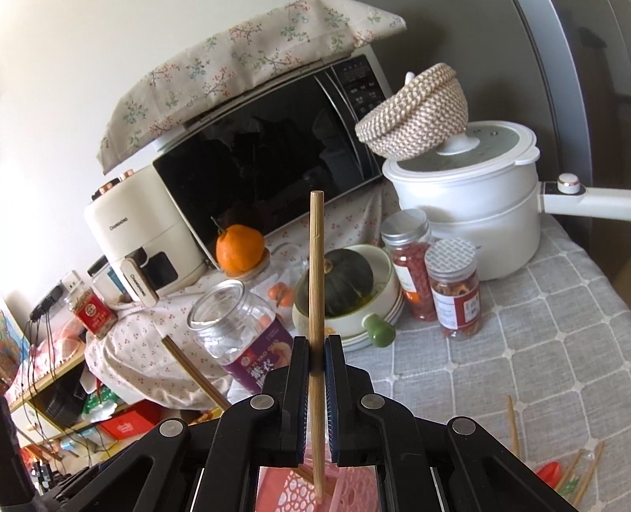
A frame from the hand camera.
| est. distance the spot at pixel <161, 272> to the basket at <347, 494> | 0.588 m |
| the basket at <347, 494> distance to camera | 0.170 m |
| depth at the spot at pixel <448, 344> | 0.337 m |
